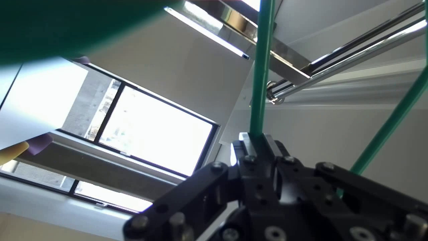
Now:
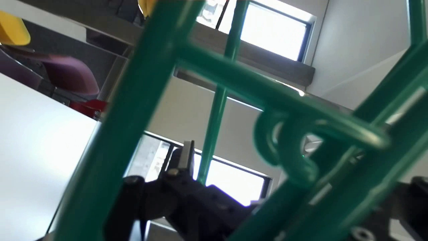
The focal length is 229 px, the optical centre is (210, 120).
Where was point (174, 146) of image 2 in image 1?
[126, 85]
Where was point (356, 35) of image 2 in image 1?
out of view
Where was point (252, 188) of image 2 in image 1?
[201, 134]
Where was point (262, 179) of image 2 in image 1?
[210, 126]
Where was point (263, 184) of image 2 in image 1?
[210, 131]
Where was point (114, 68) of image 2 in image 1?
out of view
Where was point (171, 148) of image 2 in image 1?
[121, 88]
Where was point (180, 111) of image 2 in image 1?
[134, 50]
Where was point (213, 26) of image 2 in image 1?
out of view
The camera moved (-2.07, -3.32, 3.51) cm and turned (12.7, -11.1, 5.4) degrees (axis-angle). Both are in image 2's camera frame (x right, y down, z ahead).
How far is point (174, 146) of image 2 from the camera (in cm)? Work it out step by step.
Same point in image 1: (126, 85)
Lens distortion: small
Corrected for the turn = (126, 85) rotated by (-12.7, 11.1, -5.4) degrees = (174, 142)
Parallax in y = 142 - 146 = -4 px, too small to triangulate
Depth ≈ 362.2 cm
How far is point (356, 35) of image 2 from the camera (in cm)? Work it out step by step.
Same point in image 1: out of view, so can't triangulate
Depth ≈ 284.2 cm
